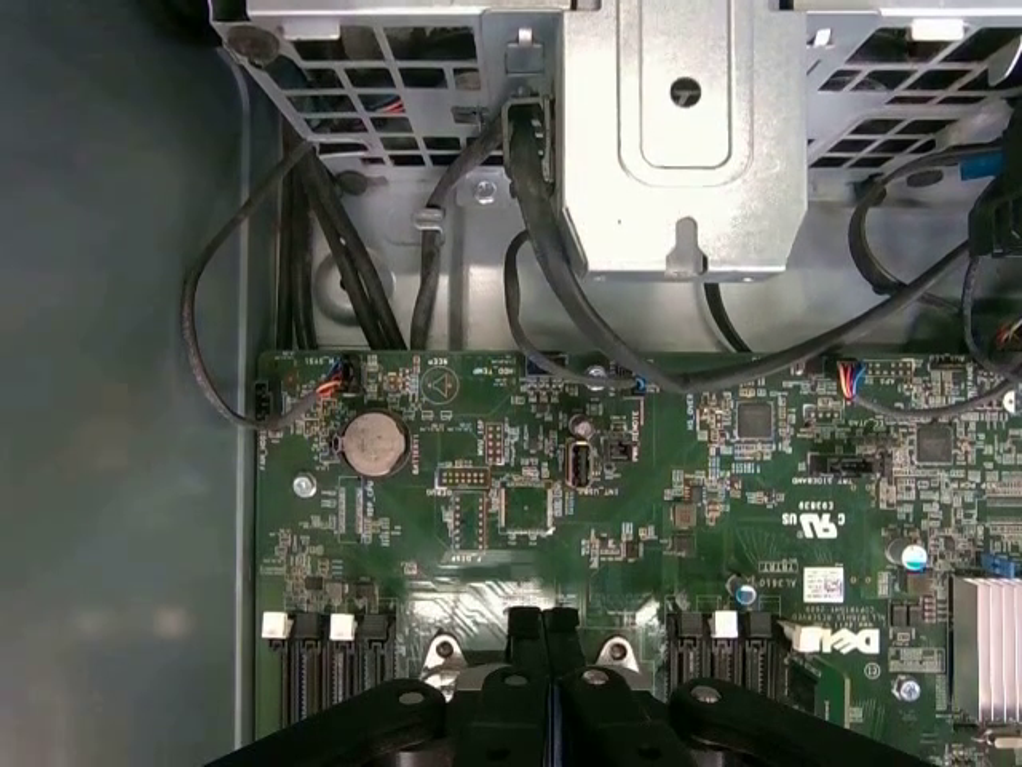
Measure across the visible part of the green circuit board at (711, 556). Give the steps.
True size ≈ 23.4 cm
Endpoints: (254, 543), (977, 564)
Apparent size = √((977 - 254)² + (564 - 543)²) = 723 px
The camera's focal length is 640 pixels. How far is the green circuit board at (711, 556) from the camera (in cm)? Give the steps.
Distance from the camera = focal length × true size / apparent size = 640 × 23.4 / 723 = 20.7 cm
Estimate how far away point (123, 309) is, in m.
0.142
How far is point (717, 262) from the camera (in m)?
0.124
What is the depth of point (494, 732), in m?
0.091
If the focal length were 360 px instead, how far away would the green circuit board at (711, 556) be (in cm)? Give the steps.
Distance from the camera = focal length × true size / apparent size = 360 × 23.4 / 723 = 11.7 cm
